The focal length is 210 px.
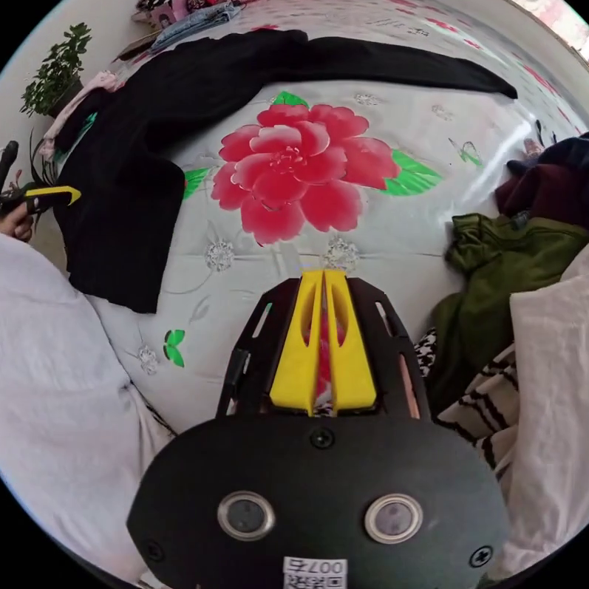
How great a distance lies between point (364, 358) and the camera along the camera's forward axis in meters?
0.07

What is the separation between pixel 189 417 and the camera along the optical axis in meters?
0.19

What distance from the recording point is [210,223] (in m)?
0.20

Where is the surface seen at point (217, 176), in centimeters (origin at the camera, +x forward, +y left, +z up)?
(20.8, 9.2, 13.4)

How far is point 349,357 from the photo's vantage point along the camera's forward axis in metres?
0.07

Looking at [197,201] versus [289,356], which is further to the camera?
[197,201]

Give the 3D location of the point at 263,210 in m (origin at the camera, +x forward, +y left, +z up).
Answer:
(0.196, 0.032, 0.084)

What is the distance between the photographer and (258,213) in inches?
7.75

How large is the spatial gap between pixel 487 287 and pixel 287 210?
0.662 ft

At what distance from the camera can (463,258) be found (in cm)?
15.6

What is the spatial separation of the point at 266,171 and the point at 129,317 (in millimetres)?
237

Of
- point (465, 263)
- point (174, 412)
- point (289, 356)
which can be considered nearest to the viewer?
point (289, 356)

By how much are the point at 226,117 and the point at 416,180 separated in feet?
0.88

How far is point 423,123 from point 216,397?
413 mm

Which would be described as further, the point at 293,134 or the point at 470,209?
the point at 293,134

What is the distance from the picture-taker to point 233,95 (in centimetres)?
20.5

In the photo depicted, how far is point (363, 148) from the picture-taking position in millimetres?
187

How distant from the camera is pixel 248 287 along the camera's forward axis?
19.3 cm

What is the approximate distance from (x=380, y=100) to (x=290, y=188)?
19.9 centimetres

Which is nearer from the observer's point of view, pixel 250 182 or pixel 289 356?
pixel 289 356

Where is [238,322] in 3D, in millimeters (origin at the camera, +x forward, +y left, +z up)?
(192, 53, -27)

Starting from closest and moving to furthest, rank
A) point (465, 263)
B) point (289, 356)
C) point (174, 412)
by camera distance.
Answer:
point (289, 356) < point (465, 263) < point (174, 412)

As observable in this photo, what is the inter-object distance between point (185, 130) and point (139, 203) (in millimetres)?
121
